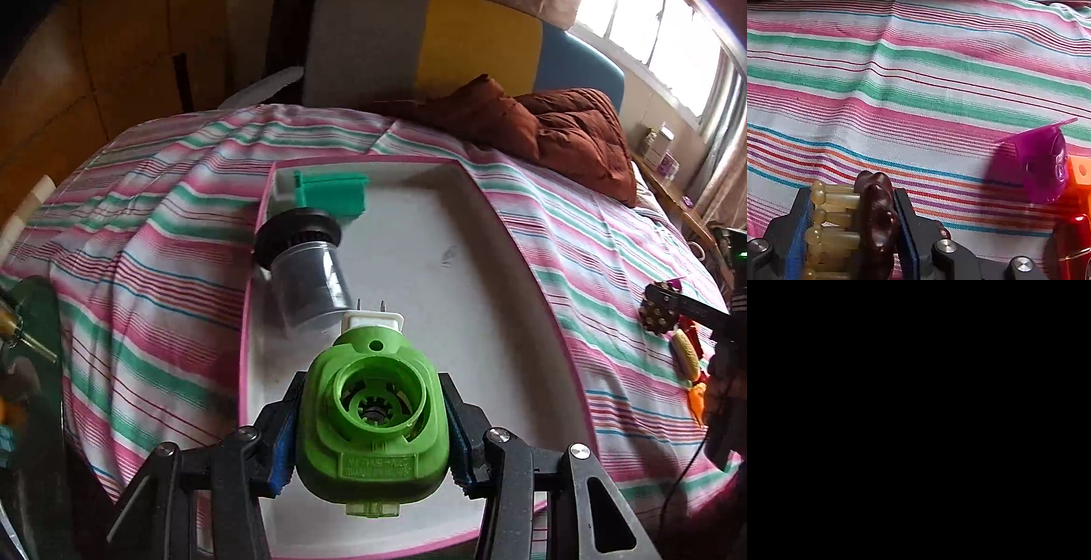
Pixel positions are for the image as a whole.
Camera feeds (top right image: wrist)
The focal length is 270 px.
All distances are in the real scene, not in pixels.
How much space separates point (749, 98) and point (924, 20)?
174 millimetres

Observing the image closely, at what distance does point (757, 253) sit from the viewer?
64 millimetres

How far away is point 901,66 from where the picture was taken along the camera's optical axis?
0.200 metres

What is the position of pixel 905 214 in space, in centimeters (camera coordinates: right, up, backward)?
(-0.5, -2.9, -10.0)

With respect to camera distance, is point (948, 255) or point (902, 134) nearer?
point (948, 255)

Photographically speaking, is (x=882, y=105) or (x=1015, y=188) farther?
(x=882, y=105)

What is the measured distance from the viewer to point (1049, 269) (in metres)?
0.132

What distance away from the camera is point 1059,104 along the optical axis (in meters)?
0.198

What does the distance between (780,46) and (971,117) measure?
0.175 metres

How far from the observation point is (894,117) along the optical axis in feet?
0.578

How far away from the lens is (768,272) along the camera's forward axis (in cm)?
6.2

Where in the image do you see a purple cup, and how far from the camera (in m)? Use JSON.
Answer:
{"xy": [1040, 163], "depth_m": 0.137}

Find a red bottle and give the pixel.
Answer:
(1077, 264)

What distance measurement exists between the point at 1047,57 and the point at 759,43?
278 millimetres

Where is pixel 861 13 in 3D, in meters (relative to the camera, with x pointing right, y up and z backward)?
(-0.052, 0.125, -0.235)

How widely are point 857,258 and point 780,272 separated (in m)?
0.030

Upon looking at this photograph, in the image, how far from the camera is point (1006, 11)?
260mm

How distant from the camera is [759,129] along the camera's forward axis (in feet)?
0.513

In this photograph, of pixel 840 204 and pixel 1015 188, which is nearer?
pixel 840 204
